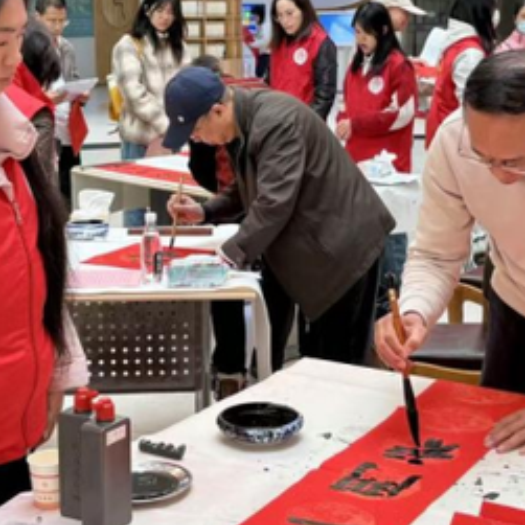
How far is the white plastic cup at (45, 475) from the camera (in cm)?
193.4
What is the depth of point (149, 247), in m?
3.986
